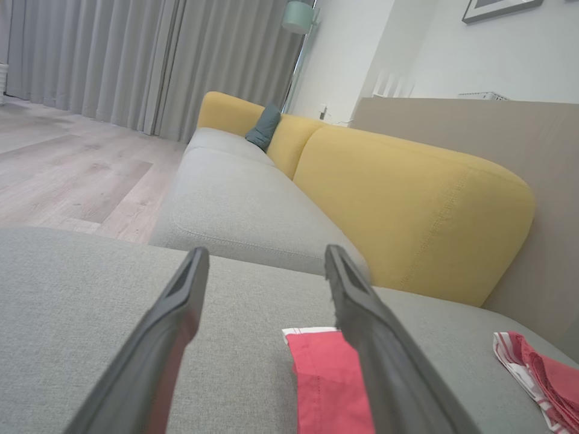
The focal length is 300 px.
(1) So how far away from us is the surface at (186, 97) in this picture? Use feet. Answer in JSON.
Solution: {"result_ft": 11.3}
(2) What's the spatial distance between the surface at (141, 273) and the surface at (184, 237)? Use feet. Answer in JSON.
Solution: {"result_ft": 0.9}
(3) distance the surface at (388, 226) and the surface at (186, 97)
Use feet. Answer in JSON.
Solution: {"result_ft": 10.9}
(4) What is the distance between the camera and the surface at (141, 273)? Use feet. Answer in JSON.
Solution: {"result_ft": 1.2}
